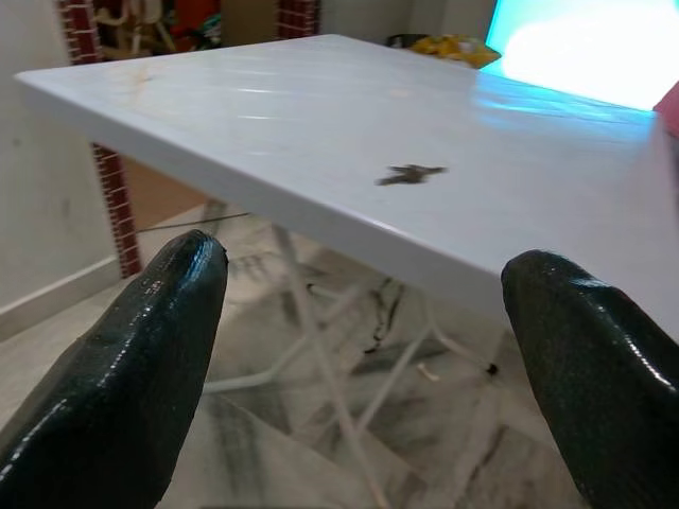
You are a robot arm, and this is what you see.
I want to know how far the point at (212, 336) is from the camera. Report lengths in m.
0.090

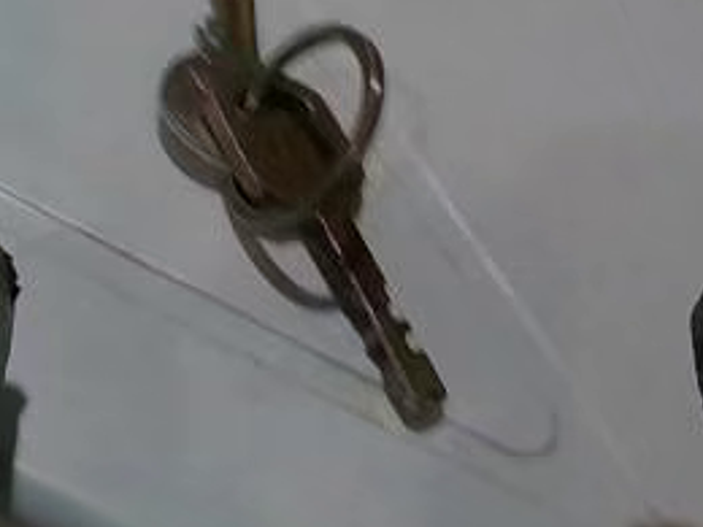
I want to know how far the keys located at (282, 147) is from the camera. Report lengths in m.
0.140

